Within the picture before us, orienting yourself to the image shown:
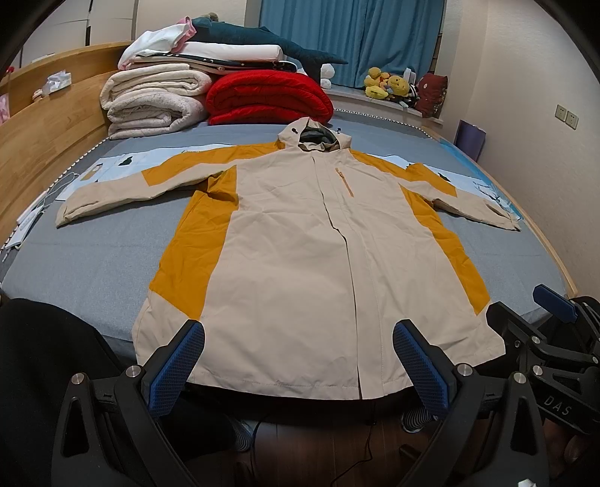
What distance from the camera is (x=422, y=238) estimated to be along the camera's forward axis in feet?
1.443

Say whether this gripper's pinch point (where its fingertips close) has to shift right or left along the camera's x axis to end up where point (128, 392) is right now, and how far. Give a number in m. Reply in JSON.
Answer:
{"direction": "left", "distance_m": 0.058}

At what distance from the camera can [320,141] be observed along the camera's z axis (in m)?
0.743

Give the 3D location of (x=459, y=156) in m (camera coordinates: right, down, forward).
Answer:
(0.925, -0.568, 1.002)

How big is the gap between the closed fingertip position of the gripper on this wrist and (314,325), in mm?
170

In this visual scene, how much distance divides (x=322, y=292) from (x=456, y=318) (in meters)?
0.240

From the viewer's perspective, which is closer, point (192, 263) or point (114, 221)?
point (192, 263)

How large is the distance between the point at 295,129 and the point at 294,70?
0.452 metres

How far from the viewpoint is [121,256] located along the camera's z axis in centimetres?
34.4

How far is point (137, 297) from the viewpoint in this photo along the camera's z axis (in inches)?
11.69

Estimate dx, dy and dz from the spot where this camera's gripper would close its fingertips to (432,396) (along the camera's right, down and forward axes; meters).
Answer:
(0.051, 0.018, -0.066)

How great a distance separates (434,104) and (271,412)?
76.66 inches

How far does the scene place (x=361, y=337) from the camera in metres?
0.284

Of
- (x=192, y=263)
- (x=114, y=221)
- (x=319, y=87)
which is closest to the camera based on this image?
(x=192, y=263)

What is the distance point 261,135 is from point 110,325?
81.9cm

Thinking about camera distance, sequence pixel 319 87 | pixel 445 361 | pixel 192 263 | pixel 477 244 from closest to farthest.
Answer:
1. pixel 445 361
2. pixel 192 263
3. pixel 477 244
4. pixel 319 87

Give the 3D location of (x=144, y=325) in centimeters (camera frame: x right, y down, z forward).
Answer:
(-21.0, 9.5, 25.3)

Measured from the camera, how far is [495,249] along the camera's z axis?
18.96 inches

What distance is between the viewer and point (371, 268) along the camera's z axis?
0.362 m

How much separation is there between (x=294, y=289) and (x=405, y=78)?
6.938 ft

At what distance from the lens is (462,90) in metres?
1.018

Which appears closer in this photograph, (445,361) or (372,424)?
(445,361)

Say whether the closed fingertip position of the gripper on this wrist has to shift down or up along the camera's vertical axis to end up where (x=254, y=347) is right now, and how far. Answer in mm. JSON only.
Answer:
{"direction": "down", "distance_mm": 79}

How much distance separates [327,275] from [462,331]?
254mm

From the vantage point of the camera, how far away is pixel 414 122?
1337mm

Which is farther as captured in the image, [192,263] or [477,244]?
[477,244]

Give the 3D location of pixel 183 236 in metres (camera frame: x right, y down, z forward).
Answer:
(-0.203, -0.033, 0.373)
